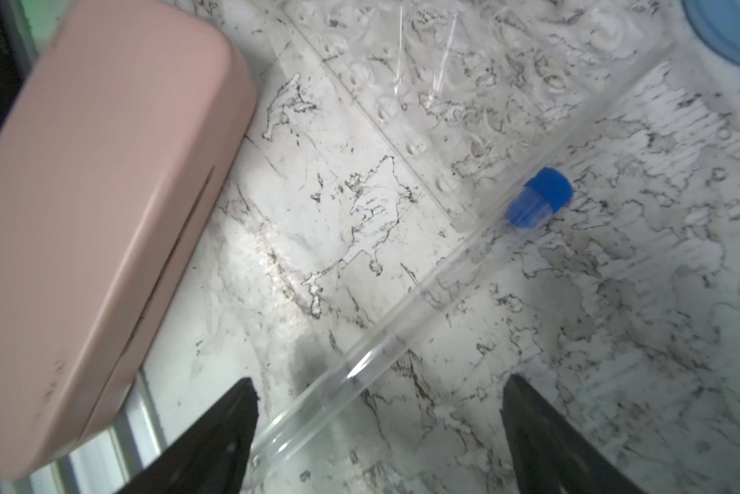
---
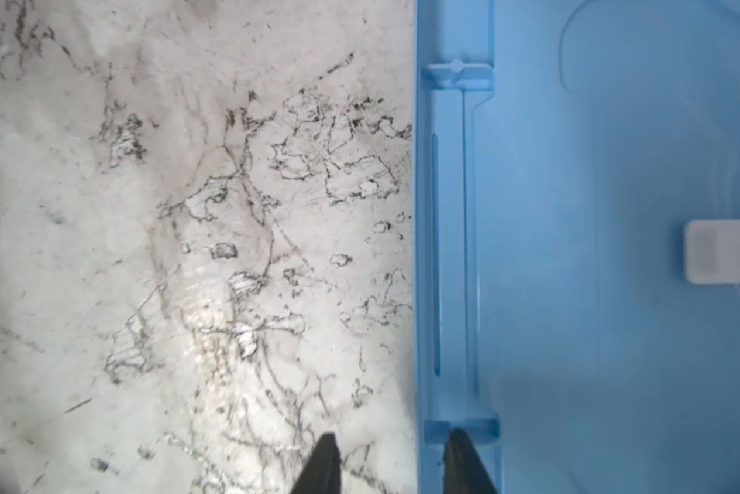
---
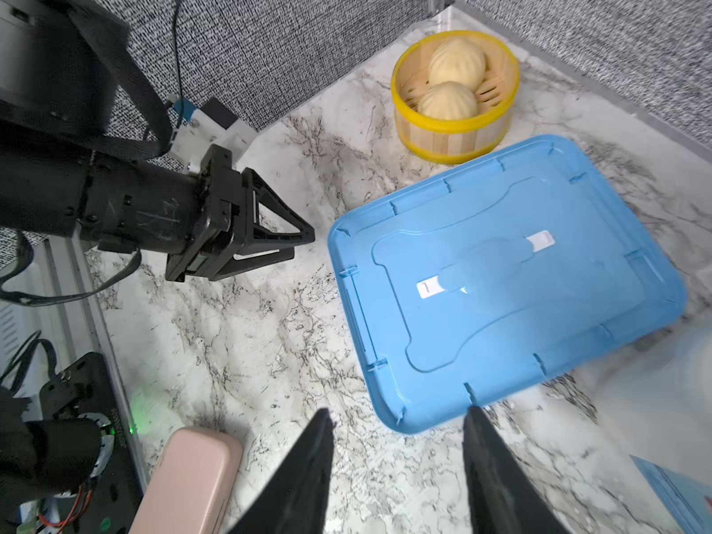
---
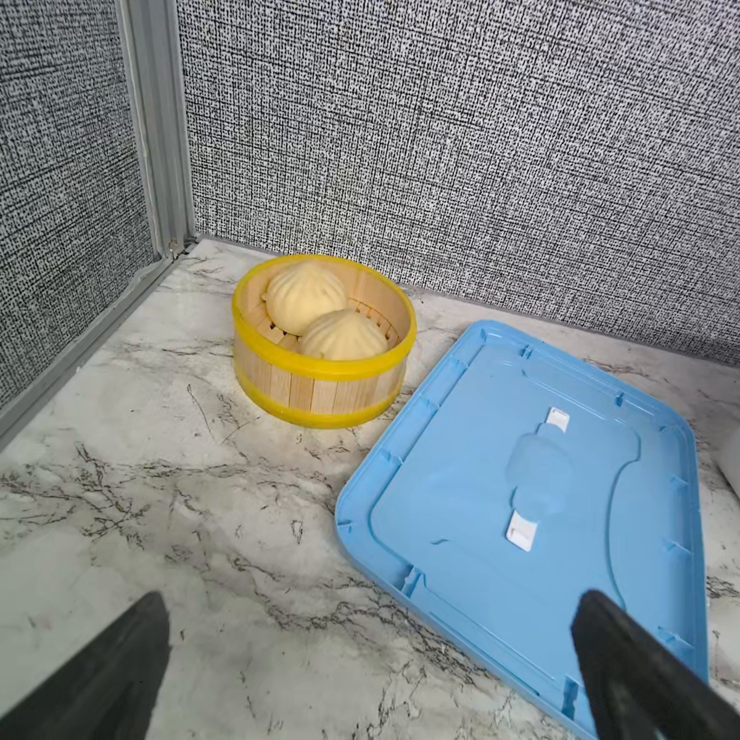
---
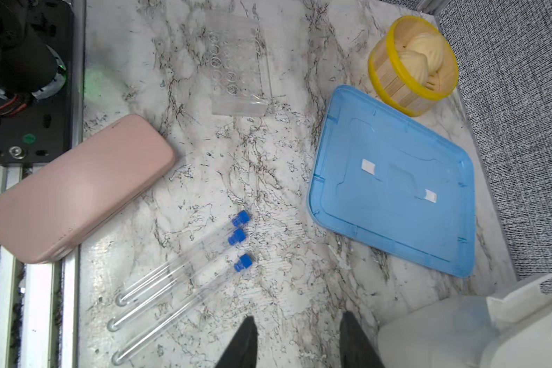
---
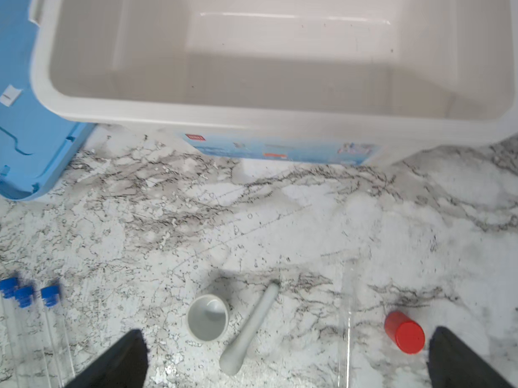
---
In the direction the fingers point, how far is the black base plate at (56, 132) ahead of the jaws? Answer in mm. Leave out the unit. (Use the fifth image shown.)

199

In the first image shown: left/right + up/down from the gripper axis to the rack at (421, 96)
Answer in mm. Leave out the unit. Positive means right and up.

22, 80

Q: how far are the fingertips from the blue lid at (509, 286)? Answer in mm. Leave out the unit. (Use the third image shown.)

270

